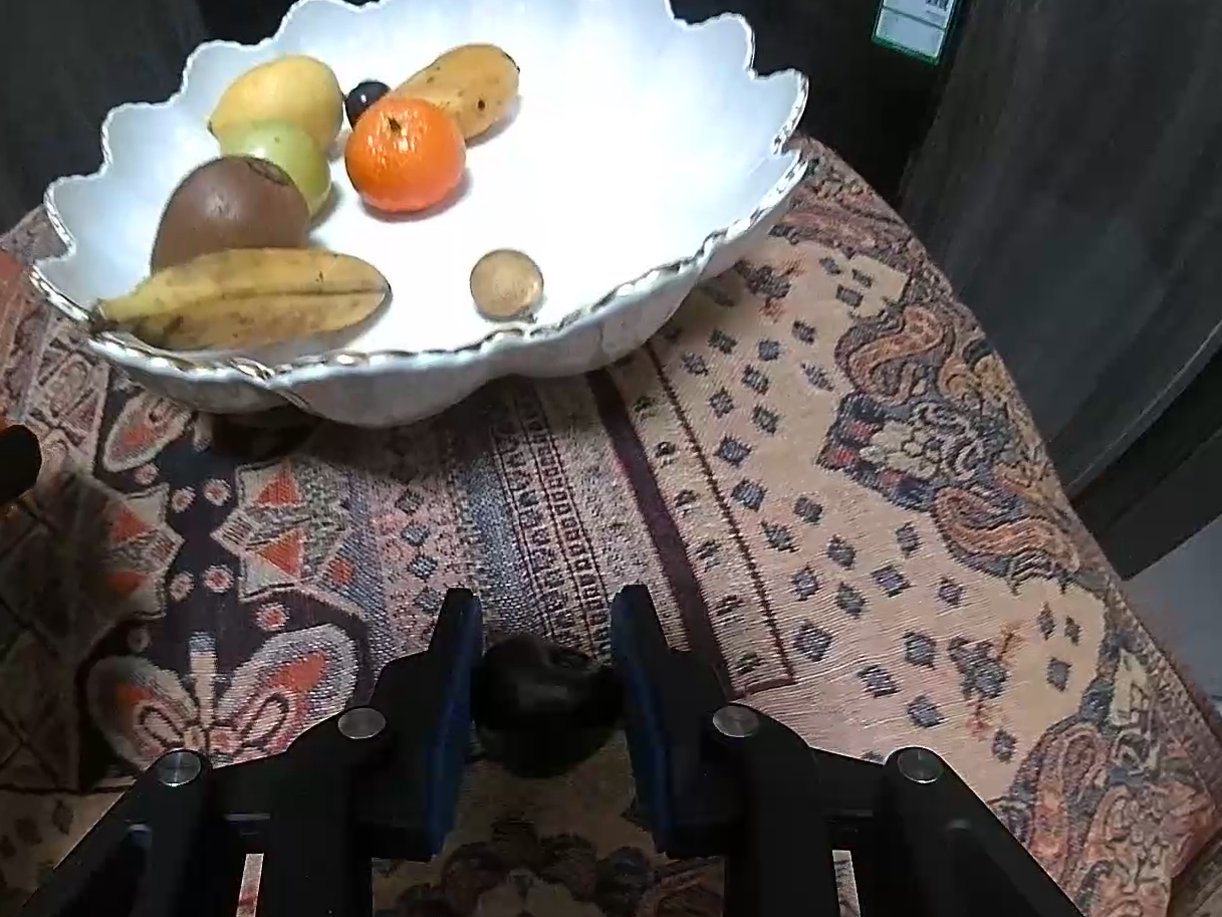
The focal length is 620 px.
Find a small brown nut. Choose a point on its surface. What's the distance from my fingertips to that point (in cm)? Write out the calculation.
Where the fingertips would meet: at (548, 613), depth ≈ 12.9 cm
Small brown nut: at (504, 283), depth ≈ 18.9 cm
Ahead = object depth - fingertip depth = 18.9 - 12.9 = 6.0 cm
Right of the fingertips ≈ -1.3 cm
Down from the fingertips ≈ -8.6 cm
Straight-line distance = √(ahead² + right² + down²) = √(6.0² + (-1.3)² + (-8.6)²) = 10.6 cm
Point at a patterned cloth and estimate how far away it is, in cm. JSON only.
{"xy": [822, 473], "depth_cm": 17.3}
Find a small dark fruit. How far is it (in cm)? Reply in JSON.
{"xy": [548, 705], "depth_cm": 10.3}
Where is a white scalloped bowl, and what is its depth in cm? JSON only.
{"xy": [644, 161], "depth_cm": 23.6}
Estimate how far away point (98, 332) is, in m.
0.12
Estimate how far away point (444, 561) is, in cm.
16.4
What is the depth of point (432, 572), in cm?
16.3
